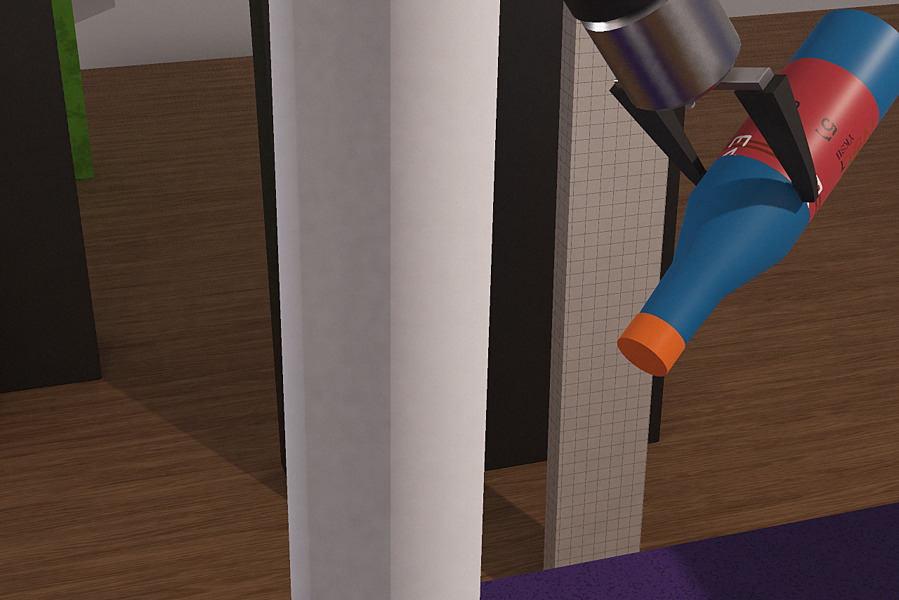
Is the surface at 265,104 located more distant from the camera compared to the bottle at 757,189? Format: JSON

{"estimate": true}

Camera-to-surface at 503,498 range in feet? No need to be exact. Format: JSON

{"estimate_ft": 8}

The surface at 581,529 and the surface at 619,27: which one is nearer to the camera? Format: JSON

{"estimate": "surface at 619,27"}

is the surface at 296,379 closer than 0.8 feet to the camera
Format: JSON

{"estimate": false}

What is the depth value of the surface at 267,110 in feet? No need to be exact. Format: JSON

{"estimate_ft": 7}

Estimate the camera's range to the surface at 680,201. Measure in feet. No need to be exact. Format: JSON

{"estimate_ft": 12}

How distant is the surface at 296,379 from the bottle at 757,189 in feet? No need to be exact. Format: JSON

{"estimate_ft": 1}

